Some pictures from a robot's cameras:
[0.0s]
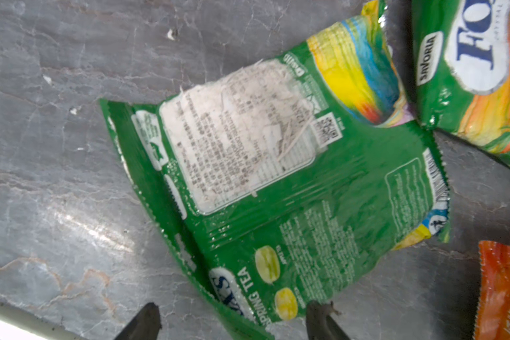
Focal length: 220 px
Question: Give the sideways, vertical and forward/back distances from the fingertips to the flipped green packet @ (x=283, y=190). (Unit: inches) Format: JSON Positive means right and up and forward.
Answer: {"right_in": 1.0, "up_in": 1.6, "forward_in": 1.2}

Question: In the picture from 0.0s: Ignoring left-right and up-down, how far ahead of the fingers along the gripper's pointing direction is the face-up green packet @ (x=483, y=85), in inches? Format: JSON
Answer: {"answer_in": 2.3}

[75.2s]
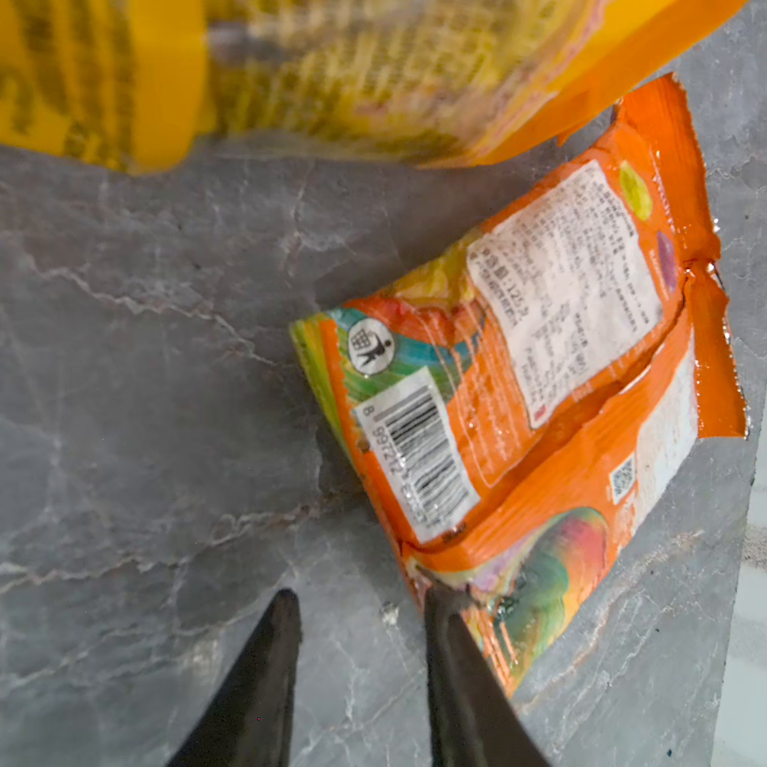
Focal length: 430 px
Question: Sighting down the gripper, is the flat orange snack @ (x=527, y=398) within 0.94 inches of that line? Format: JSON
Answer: {"answer": false}

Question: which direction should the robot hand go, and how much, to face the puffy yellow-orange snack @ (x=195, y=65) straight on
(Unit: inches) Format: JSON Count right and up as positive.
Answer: {"right_in": -0.6, "up_in": 3.7}

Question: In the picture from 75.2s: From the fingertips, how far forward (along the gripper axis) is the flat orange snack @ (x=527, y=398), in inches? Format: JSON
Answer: {"answer_in": 1.2}

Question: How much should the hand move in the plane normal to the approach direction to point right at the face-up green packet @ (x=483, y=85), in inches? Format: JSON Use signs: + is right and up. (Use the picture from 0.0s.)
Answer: {"right_in": 5.0, "up_in": 3.2}

